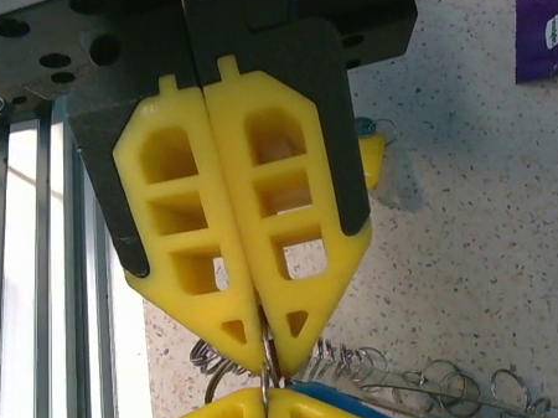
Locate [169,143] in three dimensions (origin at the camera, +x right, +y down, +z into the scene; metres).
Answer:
(-0.021, -0.013, 0.094)

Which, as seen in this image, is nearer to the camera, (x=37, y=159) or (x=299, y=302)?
(x=299, y=302)

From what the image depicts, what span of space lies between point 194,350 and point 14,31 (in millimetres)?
199

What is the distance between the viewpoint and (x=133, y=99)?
0.293ft

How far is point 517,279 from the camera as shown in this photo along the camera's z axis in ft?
0.873

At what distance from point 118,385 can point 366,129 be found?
0.209 m

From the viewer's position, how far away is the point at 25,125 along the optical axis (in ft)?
1.089

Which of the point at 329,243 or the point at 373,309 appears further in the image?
the point at 373,309

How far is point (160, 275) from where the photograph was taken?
0.096 m

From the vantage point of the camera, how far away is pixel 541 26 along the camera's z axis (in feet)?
1.063

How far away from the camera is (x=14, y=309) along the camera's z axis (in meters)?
0.277

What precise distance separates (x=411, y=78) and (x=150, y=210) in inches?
10.73

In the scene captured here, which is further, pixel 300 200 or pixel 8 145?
pixel 8 145

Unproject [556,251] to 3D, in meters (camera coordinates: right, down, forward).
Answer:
(0.153, 0.024, 0.272)

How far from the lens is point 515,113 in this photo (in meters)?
0.311

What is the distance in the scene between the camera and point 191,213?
0.099 meters

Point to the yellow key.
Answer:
[370,160]

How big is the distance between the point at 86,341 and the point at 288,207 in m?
0.216
